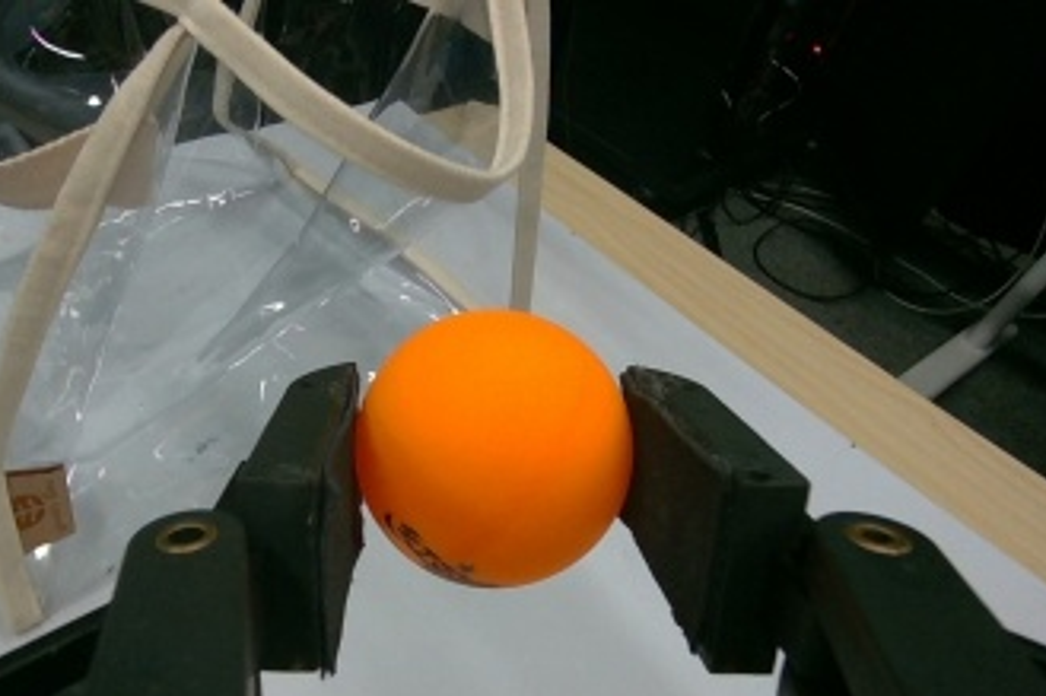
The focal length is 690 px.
To pick up the orange ball at pixel (494, 433), how wide is it across in centimeters? 3.2 centimeters
Checking: how far is the orange ball at pixel (494, 433) from my camera right now in centimeters? 7.3 centimeters
